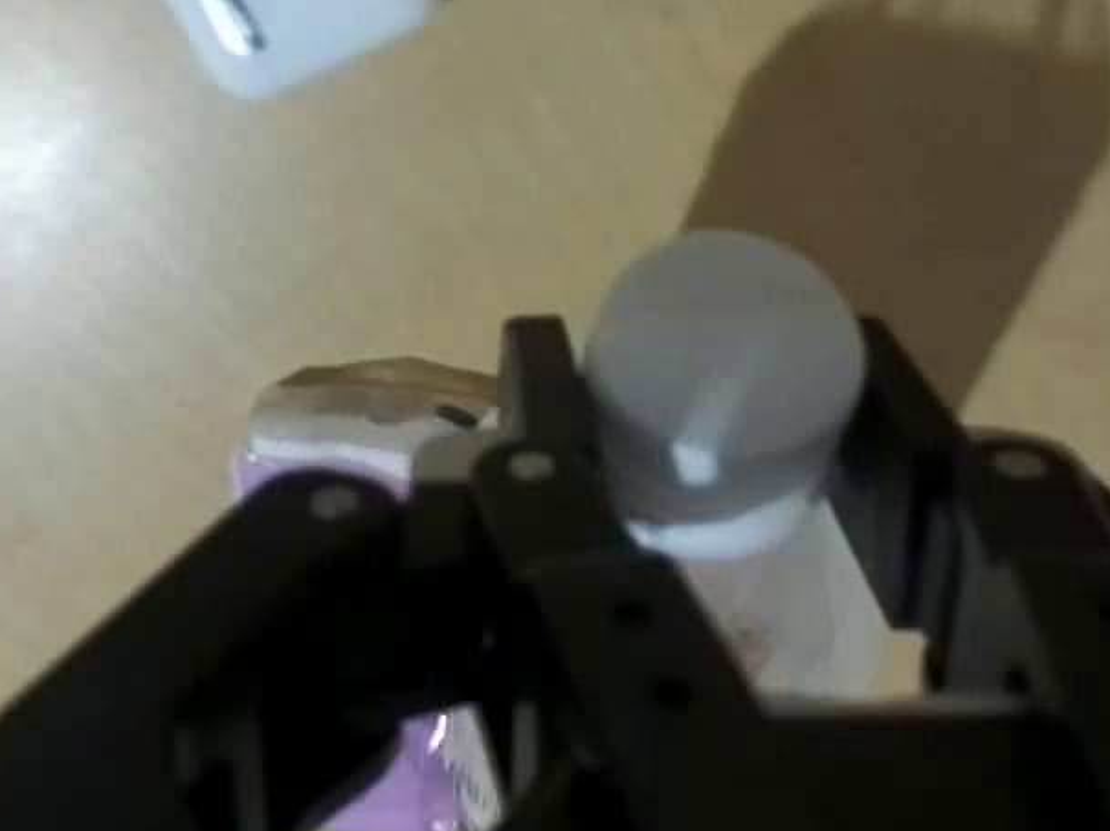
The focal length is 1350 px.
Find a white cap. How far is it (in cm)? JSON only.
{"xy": [725, 360], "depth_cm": 15.7}
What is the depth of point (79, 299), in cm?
31.0
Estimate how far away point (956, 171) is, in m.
0.28
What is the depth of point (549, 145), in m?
0.29
